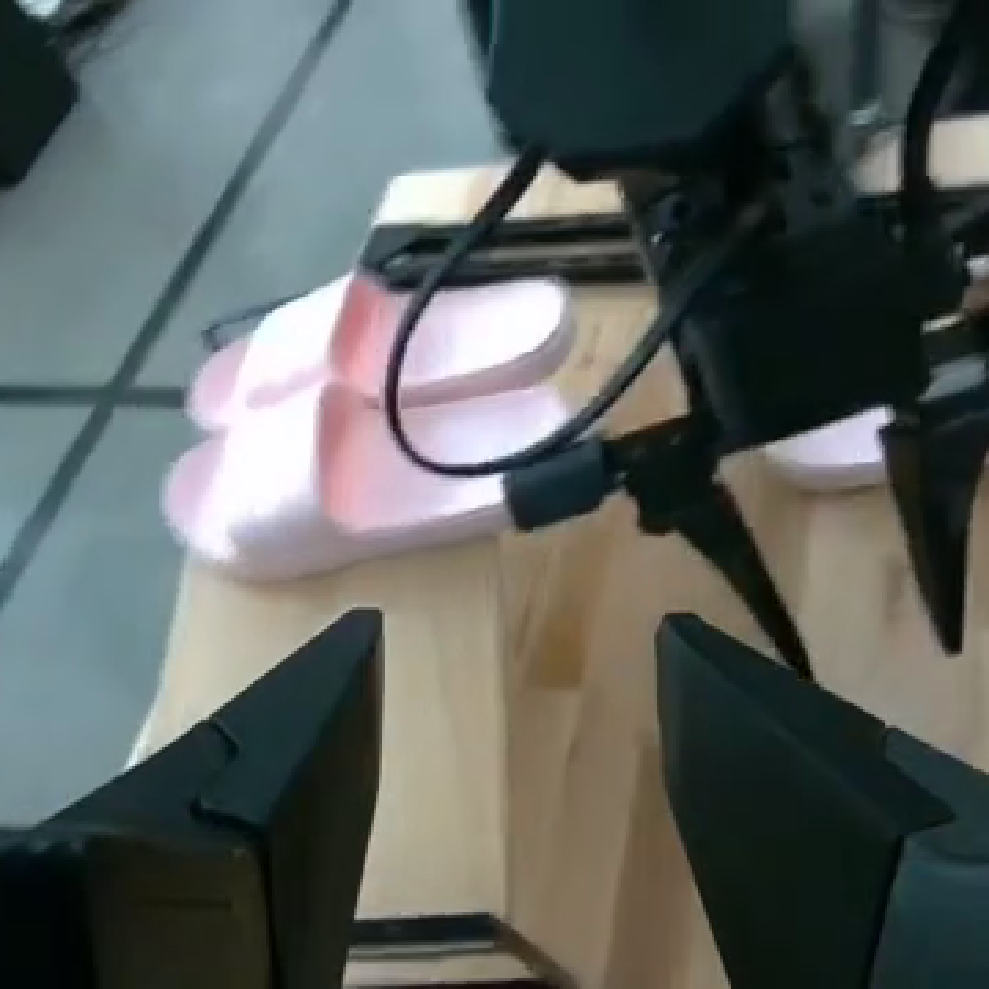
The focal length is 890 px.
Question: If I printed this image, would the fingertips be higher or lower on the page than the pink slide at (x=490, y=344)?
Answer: lower

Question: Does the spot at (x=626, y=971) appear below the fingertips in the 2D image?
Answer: yes

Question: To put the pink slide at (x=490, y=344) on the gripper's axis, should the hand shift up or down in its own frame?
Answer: down

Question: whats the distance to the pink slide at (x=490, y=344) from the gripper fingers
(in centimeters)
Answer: 44.8

